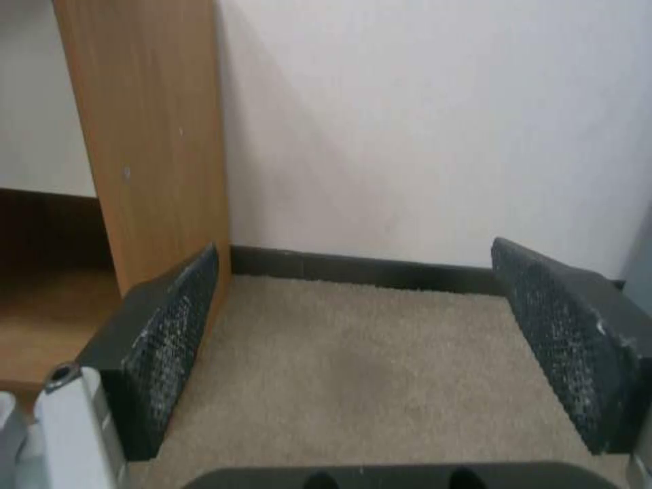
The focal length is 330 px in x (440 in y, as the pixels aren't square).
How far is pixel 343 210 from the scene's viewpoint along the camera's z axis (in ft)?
2.252

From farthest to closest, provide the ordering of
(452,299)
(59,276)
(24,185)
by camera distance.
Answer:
(452,299)
(59,276)
(24,185)

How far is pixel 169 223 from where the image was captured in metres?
0.455

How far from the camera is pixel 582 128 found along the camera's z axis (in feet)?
1.941

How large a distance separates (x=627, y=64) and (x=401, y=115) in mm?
375

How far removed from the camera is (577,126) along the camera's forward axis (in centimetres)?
59.1

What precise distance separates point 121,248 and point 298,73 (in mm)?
371

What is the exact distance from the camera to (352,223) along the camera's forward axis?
69.6 centimetres

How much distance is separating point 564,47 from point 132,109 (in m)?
0.651

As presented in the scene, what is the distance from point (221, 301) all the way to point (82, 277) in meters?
0.244

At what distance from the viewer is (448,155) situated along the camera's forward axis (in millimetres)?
625

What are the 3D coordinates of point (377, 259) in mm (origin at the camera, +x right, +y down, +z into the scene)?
(113, 25, 727)

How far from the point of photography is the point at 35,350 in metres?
0.475

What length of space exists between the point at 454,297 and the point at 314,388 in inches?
14.65

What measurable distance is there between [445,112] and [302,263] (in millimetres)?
373

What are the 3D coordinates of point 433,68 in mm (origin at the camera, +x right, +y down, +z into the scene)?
(187, -229, 568)

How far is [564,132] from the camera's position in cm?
59.7

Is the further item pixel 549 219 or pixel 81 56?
pixel 549 219

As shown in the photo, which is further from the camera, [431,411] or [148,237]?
[431,411]

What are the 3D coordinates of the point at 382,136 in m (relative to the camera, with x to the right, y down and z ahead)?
(0.107, -0.152, 0.620)

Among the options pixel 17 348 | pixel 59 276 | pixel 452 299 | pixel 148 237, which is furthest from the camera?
pixel 452 299

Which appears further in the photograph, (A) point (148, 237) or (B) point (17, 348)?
(B) point (17, 348)

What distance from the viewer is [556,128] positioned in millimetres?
594
